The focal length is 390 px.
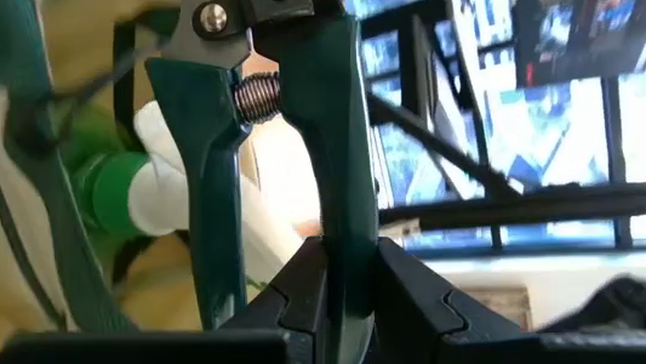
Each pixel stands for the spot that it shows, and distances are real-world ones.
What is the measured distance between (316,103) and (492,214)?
0.437 meters

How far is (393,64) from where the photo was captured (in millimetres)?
1017

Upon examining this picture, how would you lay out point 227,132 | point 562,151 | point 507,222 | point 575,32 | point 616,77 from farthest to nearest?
point 562,151 → point 616,77 → point 575,32 → point 507,222 → point 227,132

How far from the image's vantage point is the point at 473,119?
142.7 cm

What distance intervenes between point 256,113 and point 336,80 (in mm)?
20

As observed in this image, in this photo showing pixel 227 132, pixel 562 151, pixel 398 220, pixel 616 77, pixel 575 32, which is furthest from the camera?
pixel 562 151

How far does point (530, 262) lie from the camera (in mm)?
3043

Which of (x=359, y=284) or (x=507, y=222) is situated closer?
(x=359, y=284)

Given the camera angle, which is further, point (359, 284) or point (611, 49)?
point (611, 49)

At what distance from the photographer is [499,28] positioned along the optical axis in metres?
1.210

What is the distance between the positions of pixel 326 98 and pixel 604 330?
1.996 feet

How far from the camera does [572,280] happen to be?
2867 mm

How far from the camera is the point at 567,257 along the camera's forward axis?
295.8cm

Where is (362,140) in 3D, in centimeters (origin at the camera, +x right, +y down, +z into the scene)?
(0.9, -1.0, 9.2)

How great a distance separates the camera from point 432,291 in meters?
0.073

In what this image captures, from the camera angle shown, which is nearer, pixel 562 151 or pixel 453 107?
pixel 453 107

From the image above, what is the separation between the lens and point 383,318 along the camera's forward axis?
0.087 metres

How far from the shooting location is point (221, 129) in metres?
0.090

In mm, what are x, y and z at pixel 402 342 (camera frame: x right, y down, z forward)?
(15, 31, 75)

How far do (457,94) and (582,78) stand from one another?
42.0 cm

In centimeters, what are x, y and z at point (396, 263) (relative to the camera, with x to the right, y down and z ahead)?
(1.6, 1.8, 8.6)

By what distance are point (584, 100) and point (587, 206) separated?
104.13 inches

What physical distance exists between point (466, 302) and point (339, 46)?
0.193 feet
